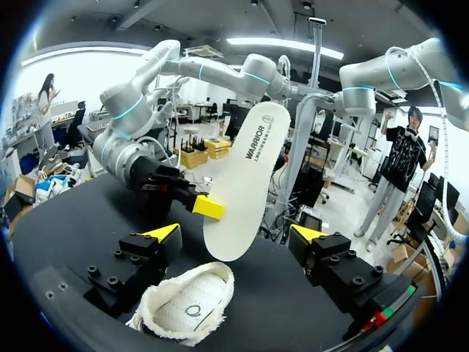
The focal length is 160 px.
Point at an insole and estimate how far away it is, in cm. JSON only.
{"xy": [239, 187], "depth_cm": 21.4}
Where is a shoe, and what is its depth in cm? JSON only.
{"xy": [209, 282], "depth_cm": 21.6}
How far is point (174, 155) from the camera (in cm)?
186.7
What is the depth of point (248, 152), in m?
0.220
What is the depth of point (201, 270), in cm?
21.3
